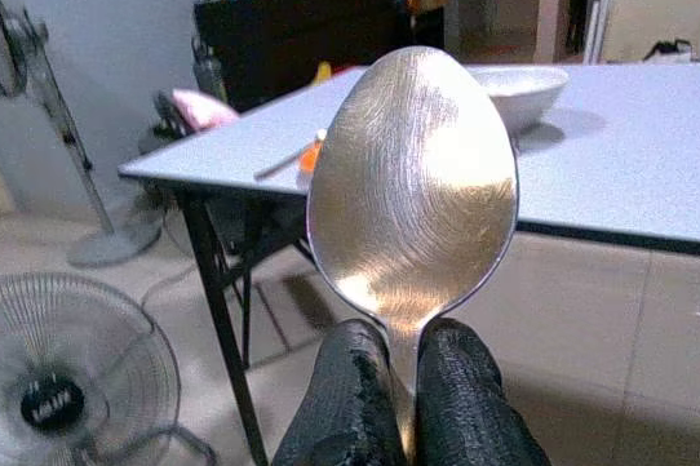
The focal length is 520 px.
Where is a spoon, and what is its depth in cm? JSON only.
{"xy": [413, 182], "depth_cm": 11.4}
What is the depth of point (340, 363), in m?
0.08
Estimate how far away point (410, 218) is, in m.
0.11
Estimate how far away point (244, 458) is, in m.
1.07
